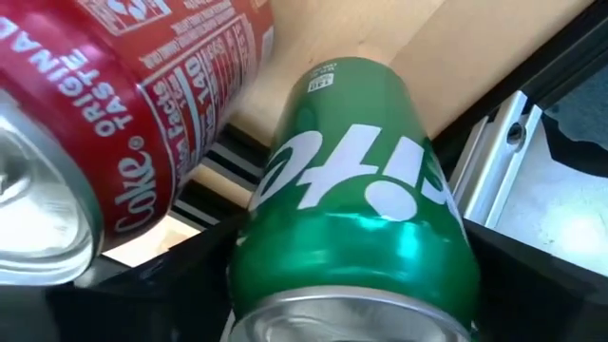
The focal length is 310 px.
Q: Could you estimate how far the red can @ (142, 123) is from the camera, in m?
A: ~0.054 meters
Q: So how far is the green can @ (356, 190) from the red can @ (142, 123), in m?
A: ~0.045 meters
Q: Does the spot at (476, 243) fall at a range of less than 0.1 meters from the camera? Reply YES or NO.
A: YES
